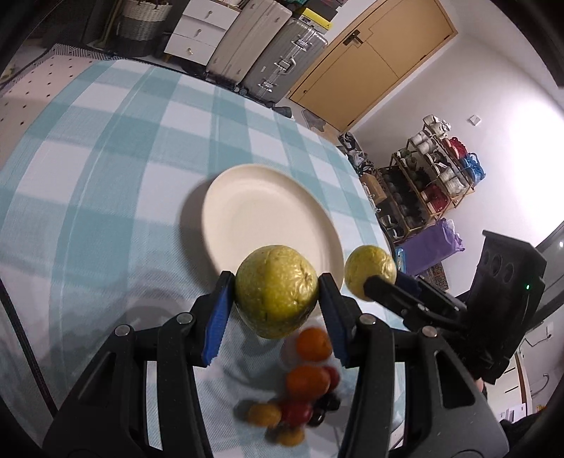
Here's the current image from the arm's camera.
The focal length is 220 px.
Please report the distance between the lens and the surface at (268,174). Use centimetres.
31.8
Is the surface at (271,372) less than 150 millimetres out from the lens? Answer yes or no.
no
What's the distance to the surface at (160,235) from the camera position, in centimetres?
20.1
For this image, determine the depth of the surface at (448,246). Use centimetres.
126.1
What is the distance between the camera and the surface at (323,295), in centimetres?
10.4
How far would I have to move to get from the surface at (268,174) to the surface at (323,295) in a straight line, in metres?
0.242
